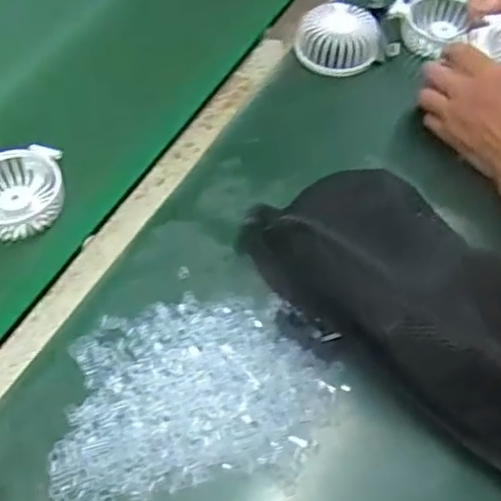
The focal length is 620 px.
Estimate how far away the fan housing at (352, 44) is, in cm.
65.8
